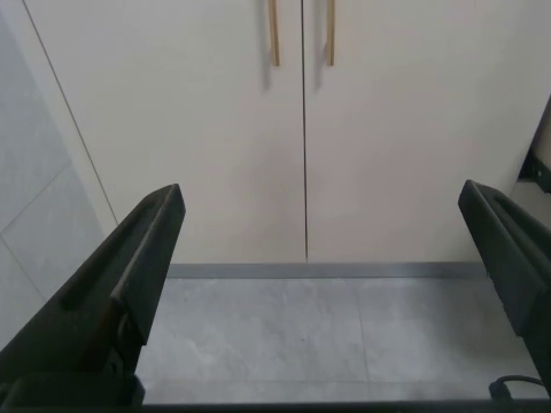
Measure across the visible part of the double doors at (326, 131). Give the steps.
Real size ≈ 77.0 cm
Endpoints: (80, 131), (534, 131)
Apparent size = 534 − 80 = 454 px
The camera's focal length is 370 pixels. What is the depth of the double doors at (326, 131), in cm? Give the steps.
Distance from the camera = focal length × real size ÷ apparent size = 370 × 77.0 ÷ 454 = 62.8 cm
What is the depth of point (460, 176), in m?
0.673
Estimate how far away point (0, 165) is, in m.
0.517
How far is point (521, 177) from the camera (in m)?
0.672
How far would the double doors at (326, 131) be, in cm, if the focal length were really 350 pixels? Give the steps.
Distance from the camera = focal length × real size ÷ apparent size = 350 × 77.0 ÷ 454 = 59.4 cm
